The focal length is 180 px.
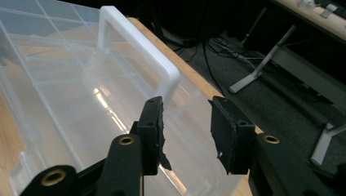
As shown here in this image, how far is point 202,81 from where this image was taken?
519mm

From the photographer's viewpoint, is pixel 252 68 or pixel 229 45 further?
pixel 229 45

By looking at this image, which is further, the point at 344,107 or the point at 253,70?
the point at 253,70

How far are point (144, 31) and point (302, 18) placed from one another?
78.0 centimetres

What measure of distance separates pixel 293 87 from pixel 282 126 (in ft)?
1.89

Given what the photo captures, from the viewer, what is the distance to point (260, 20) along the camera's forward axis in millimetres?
1768

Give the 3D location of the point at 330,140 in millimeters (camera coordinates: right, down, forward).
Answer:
(1231, 334, 1377)

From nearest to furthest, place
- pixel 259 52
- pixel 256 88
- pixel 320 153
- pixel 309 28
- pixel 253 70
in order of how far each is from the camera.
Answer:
1. pixel 309 28
2. pixel 320 153
3. pixel 256 88
4. pixel 253 70
5. pixel 259 52

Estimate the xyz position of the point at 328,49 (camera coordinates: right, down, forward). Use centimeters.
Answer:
(126.8, -39.6, 143.3)

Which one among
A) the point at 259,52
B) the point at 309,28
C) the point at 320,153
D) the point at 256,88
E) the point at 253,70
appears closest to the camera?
the point at 309,28

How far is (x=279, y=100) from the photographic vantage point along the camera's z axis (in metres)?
1.59

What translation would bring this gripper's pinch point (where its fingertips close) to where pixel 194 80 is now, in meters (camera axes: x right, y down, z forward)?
(0.055, -0.057, 0.402)

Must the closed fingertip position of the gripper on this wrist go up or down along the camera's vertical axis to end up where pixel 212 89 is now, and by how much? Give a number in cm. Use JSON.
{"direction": "up", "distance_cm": 3.1}

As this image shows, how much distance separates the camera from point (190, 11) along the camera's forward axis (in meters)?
1.55

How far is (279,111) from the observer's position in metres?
1.50

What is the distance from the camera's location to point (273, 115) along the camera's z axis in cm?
145.6

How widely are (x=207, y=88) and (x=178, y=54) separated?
4.010 feet

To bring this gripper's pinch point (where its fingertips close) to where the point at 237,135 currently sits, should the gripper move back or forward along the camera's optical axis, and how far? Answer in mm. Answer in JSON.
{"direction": "back", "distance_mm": 39}

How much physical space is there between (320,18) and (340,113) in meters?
1.26

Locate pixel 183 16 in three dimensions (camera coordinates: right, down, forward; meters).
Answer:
(0.099, -0.754, 1.642)

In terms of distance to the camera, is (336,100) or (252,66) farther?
(252,66)

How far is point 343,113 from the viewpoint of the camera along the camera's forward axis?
167.7 cm

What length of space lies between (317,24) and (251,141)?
108.7 cm

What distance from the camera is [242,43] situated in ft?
6.60

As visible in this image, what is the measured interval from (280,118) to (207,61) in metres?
0.79

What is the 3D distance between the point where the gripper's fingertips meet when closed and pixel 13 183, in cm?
27.2

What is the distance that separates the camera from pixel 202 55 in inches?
68.65
